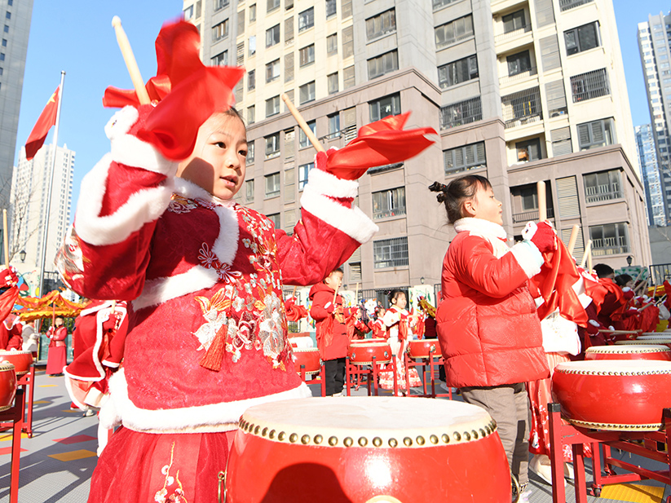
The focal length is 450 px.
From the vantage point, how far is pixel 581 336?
5906 millimetres

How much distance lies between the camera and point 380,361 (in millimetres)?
6859

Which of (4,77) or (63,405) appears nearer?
(63,405)

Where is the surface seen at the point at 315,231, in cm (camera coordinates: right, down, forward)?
(-7, -7, 160)

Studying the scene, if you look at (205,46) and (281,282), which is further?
(205,46)

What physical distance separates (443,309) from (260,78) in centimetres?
2736

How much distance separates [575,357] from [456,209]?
3.34 metres

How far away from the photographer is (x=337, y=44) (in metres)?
24.3

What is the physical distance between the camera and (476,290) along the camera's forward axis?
7.86 feet

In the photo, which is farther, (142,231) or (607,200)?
(607,200)

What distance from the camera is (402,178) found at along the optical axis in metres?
21.0

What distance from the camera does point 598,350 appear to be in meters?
3.22

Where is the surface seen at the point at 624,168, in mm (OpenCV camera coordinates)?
(13060, -3762, 19921)

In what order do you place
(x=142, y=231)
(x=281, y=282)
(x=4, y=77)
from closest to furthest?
(x=142, y=231) < (x=281, y=282) < (x=4, y=77)

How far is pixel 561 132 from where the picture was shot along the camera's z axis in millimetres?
20984

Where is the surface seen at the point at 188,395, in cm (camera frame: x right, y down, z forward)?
(-38, 38, 118)

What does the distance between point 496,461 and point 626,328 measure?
7792 millimetres

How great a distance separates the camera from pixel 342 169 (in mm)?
1487

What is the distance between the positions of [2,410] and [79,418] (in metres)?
3.65

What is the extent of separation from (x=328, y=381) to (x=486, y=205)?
522cm

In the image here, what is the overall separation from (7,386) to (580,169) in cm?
2209

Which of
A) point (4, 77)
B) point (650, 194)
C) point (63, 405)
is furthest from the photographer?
point (650, 194)

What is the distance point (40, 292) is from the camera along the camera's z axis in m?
14.1
